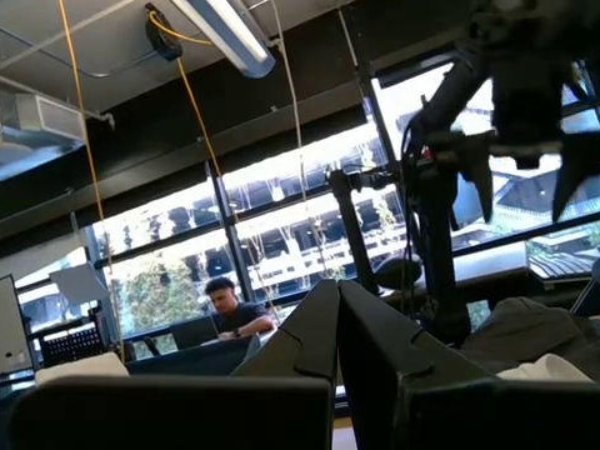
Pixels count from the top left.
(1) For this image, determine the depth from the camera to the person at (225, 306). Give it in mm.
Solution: approx. 2554 mm
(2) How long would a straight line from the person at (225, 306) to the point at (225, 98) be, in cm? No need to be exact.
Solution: approx. 177 cm
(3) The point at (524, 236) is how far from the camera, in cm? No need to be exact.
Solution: approx. 299 cm
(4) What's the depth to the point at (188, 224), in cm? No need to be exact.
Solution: approx. 350 cm
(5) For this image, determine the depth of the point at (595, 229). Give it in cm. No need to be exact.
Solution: approx. 288 cm
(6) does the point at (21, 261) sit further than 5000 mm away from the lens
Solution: no
